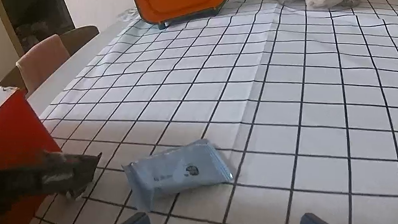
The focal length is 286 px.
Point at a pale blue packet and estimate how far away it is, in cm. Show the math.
Position in the image: (180, 174)
Endpoints: (131, 190), (223, 158)
Span in pixels = √((223 - 131)² + (190 - 158)²) = 97 px
True span ≈ 8.4 cm
Distance = focal length × true span / span in pixels = 286 × 8.4 / 97 = 24.8 cm
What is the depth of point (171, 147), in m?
0.282
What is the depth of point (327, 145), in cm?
24.5
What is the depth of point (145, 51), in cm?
47.6
